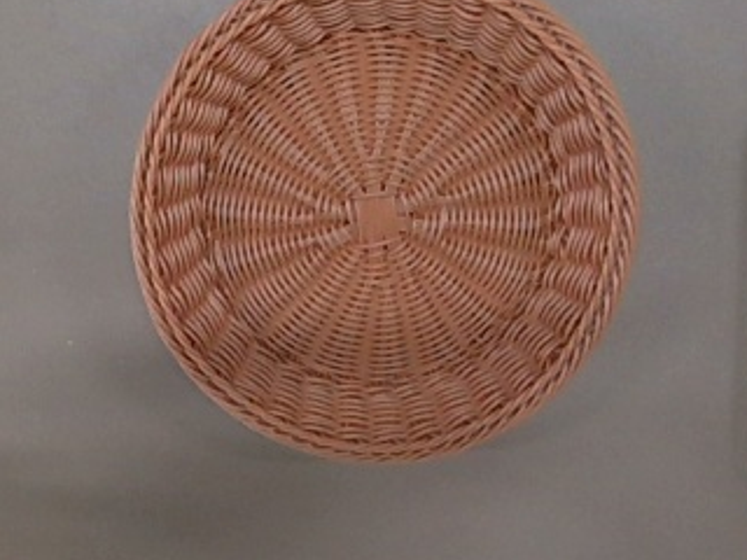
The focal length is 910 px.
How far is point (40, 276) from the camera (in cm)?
59.7
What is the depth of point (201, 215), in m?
0.564
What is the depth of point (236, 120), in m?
0.549
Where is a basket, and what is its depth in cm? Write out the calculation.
Pixel: (384, 180)
Edge pixels: (134, 206), (636, 206)
Size in the image = 636 - 134 = 502 px
Physical size ~ 28.7 cm
Distance = focal length * physical size / size in the image = 910 * 28.7 / 502 = 52.0 cm
